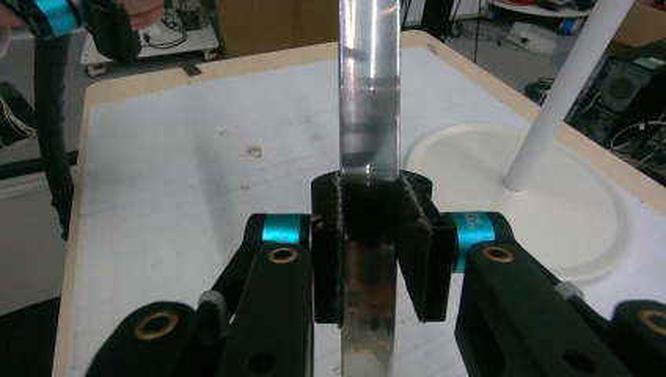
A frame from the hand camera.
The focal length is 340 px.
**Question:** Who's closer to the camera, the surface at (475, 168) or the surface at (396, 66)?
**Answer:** The surface at (396, 66).

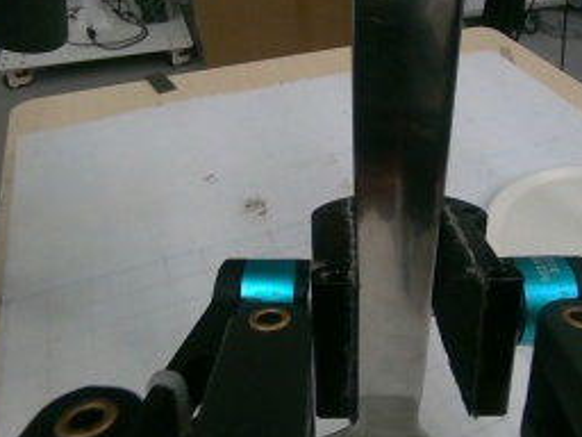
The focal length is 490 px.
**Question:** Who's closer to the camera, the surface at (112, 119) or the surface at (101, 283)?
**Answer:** The surface at (101, 283).

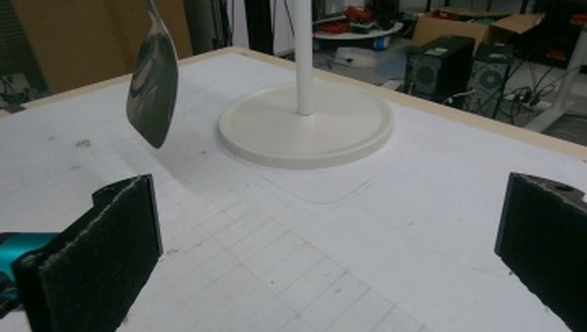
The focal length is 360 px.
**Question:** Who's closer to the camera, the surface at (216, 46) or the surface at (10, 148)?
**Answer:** The surface at (10, 148).

